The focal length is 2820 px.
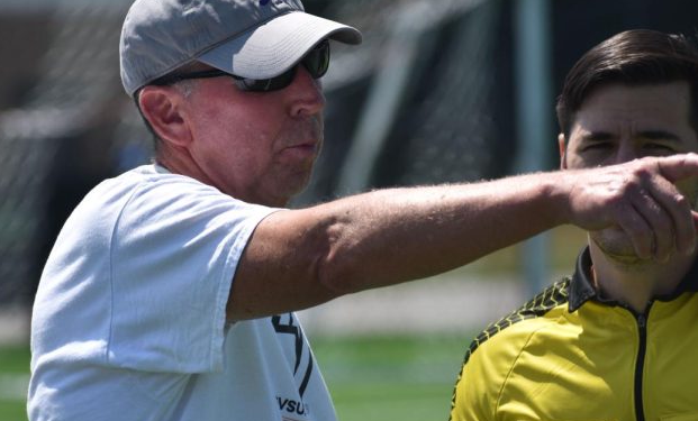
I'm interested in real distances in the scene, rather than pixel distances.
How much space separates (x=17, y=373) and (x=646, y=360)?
24.3 meters

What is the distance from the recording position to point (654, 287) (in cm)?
608

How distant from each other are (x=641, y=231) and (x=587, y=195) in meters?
0.16

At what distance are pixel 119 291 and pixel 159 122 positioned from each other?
670 mm

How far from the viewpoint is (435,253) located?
168 inches

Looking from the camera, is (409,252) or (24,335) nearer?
(409,252)

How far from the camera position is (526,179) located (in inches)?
164

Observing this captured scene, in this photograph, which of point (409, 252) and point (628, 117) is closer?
point (409, 252)

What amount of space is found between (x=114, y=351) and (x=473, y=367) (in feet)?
5.52

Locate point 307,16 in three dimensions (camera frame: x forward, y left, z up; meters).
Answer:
(5.44, 0.08, 0.38)

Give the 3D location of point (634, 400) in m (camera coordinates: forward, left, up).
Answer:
(5.92, -0.60, -0.40)

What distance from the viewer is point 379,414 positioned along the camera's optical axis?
2414cm

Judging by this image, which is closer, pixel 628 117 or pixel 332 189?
pixel 628 117

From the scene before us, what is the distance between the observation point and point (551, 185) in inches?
161

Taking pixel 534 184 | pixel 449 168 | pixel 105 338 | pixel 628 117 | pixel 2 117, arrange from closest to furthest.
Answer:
1. pixel 534 184
2. pixel 105 338
3. pixel 628 117
4. pixel 449 168
5. pixel 2 117

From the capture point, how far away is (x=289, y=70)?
5316 millimetres

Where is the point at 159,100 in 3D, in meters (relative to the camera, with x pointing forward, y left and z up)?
(5.40, 0.36, 0.21)

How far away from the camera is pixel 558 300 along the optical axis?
6.41 meters

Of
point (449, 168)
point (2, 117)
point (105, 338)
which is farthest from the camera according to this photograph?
point (2, 117)

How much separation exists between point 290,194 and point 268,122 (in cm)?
18

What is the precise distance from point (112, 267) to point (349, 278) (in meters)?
0.59

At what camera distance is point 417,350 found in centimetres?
3335

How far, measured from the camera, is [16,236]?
32.3m
